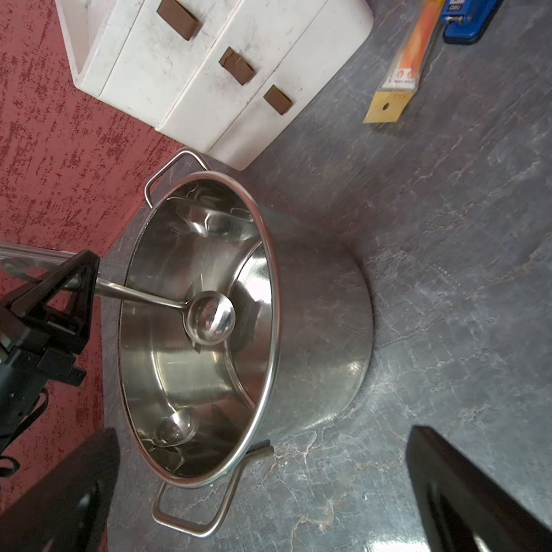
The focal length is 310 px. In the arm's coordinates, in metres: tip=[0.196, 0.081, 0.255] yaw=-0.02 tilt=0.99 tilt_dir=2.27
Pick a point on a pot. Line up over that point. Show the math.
Pot: at (240, 388)
Where the gripper would land: (464, 382)
Offset right in the picture ≈ -0.263 m
Offset up in the picture ≈ -0.025 m
Picture right, in the arm's axes = (cos(yaw), sin(yaw)) = (cos(-0.02), sin(-0.02)) = (1.000, -0.020)
Picture up, in the arm's axes = (-sin(yaw), cos(yaw)) = (0.020, 1.000)
Move = offset right × picture right + offset up × picture up = -0.263 × (1.000, -0.020) + (-0.025) × (0.020, 1.000) = (-0.264, -0.020) m
New position = tip + move = (0.196, 0.081) + (-0.264, -0.020) = (-0.068, 0.061) m
Length of the move = √((-0.264)² + (-0.020)²) = 0.265 m
Lined up before moving (within 0.02 m)? 0.265 ≥ 0.02, so no
